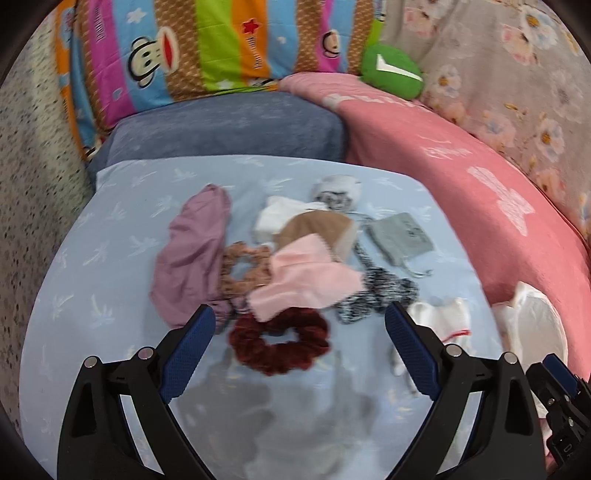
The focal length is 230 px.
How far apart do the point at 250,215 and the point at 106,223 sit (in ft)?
0.77

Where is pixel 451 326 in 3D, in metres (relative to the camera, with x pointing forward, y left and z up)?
(0.180, -0.152, -0.085)

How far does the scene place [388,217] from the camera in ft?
1.02

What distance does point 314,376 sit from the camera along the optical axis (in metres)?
0.17

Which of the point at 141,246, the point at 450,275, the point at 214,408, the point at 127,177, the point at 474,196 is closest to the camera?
the point at 214,408

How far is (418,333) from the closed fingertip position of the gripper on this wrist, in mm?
71

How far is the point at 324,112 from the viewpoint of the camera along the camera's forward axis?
65.1cm

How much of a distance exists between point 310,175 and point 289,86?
0.68 metres

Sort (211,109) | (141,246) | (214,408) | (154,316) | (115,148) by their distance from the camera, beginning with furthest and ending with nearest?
(211,109) → (115,148) → (141,246) → (154,316) → (214,408)

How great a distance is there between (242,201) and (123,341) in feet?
0.77

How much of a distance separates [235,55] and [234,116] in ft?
1.01

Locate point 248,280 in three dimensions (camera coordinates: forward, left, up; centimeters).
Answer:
(19.5, 4.6, -3.4)

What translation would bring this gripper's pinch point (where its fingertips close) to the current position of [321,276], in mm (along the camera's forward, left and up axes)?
(83, -20, 1)

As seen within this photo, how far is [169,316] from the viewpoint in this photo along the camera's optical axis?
0.15 m

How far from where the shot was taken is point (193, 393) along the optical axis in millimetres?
146

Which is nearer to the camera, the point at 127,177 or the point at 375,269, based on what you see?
the point at 375,269

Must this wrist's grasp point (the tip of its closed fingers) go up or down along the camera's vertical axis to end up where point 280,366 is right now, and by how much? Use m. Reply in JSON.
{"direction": "down", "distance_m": 0.065}

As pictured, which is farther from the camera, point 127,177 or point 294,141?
point 294,141

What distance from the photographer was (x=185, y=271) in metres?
0.18

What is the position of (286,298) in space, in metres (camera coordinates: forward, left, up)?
(0.188, 0.012, -0.049)

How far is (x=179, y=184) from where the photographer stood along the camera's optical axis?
0.33m

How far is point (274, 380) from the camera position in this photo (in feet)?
0.55

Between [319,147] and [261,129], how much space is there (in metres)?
0.20

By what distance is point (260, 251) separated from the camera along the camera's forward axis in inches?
8.50

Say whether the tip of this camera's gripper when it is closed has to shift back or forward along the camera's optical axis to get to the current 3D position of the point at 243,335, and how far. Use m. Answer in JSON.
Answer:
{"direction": "forward", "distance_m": 0.035}

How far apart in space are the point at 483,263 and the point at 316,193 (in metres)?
0.39
